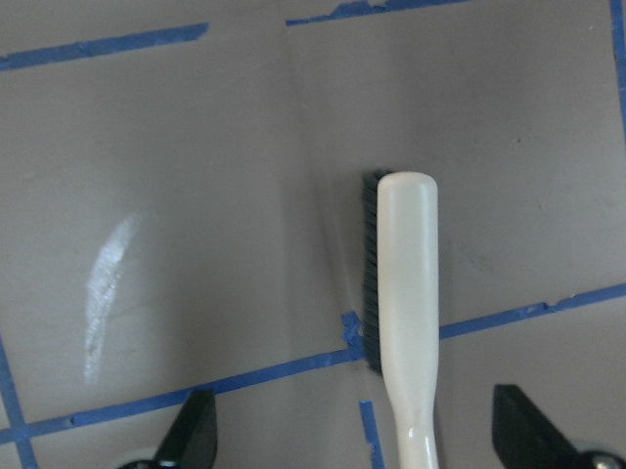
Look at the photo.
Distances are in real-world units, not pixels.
For the log: distance between the spot at (x=564, y=359) and the spot at (x=455, y=205)? Roughly is fine. 6 inches.
For the log: distance between the spot at (x=276, y=423) and the spot at (x=335, y=325)? Roughly is fine. 3 inches.
For the log: distance between the spot at (x=424, y=376) and the spot at (x=315, y=314)? Roughly is fine. 3 inches.
Depth reading at the spot at (x=564, y=359)? Roughly is fine. 14 inches.
Give me the range from the camera to the spot at (x=424, y=376). Roughly is fine. 12 inches.
